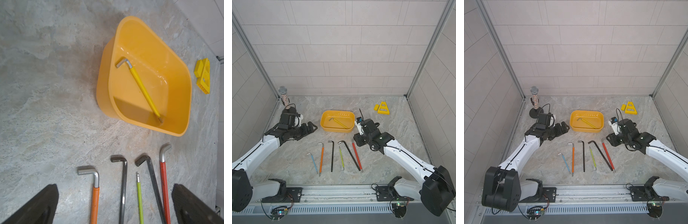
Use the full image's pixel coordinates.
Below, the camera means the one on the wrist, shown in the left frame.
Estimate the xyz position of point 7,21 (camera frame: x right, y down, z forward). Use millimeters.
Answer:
(-132, -108, 167)

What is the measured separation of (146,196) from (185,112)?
0.219 m

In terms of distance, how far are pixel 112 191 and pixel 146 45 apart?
282mm

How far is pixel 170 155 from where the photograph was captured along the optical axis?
36.6 centimetres

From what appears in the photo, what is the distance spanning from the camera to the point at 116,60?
259 millimetres

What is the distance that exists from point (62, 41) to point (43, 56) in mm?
41

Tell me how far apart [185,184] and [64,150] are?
42.8 centimetres

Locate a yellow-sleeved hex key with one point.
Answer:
[143,89]

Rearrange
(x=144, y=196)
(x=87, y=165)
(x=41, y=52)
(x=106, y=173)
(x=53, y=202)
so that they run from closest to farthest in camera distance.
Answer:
(x=53, y=202), (x=41, y=52), (x=87, y=165), (x=106, y=173), (x=144, y=196)

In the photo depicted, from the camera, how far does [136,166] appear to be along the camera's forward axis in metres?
0.283

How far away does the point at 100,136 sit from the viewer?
0.768ft

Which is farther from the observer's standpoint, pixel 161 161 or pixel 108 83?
pixel 161 161

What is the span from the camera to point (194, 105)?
0.475m

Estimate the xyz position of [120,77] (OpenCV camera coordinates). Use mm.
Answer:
(18, -66, 263)

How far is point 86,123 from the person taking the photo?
0.219 meters

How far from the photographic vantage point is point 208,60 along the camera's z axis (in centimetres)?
52.5

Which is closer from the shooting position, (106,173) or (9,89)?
(9,89)

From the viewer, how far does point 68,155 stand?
0.200 m
